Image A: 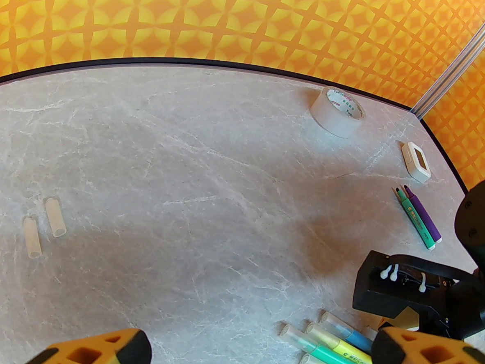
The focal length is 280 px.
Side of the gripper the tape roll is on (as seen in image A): right
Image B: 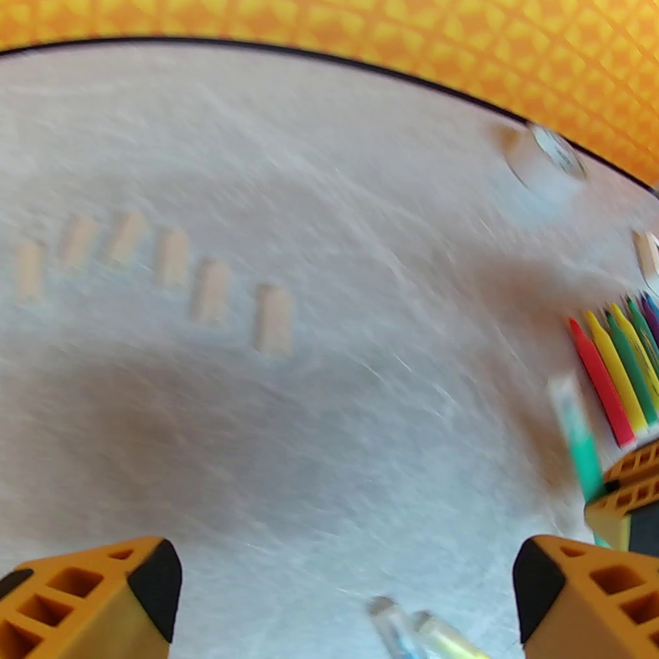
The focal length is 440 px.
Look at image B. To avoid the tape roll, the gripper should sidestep left.
